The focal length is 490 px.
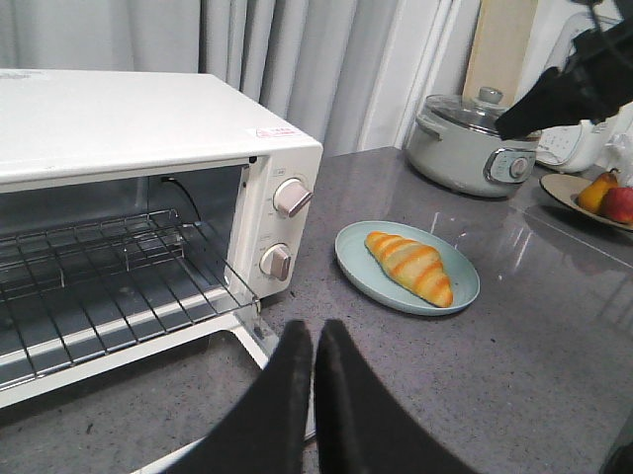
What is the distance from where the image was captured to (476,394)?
0.48 m

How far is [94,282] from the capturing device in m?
0.50

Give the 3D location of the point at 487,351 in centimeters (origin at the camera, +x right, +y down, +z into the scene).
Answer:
(18.7, 14.8, 54.1)

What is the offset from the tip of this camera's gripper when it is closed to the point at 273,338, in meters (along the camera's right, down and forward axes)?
(-0.041, 0.082, 0.349)

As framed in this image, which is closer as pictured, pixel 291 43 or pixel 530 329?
pixel 530 329

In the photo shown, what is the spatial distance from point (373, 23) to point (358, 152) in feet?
0.80

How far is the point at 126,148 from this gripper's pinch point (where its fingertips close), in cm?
29.0

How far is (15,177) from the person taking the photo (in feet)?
1.01

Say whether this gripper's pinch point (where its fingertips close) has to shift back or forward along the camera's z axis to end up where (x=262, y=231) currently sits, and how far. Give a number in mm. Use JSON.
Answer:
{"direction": "forward", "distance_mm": 331}

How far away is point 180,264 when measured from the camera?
1.812 feet

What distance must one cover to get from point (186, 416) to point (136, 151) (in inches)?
8.99

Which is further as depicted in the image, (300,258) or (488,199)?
(488,199)

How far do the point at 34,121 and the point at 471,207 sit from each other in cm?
67.1

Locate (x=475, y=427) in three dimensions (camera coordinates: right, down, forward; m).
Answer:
(0.145, 0.192, 0.450)

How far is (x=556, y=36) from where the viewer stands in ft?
3.77

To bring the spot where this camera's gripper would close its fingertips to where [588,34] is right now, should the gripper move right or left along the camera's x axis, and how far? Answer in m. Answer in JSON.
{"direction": "right", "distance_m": 0.222}

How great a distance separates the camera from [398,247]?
622 mm

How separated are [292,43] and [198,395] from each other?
20.15 inches

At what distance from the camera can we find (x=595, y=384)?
1.720 ft

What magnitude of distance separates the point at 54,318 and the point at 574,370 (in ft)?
1.75

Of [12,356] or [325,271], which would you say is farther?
[325,271]

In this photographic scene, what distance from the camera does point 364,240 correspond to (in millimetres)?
669

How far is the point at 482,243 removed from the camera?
2.438 ft

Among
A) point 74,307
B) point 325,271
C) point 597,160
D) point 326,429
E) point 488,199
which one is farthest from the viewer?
point 597,160

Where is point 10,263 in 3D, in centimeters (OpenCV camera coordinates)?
(-31.1, 4.6, 50.0)

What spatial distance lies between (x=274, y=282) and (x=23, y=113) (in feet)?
0.87

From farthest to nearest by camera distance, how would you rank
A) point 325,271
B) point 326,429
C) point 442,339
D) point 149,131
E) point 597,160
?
1. point 597,160
2. point 325,271
3. point 442,339
4. point 149,131
5. point 326,429
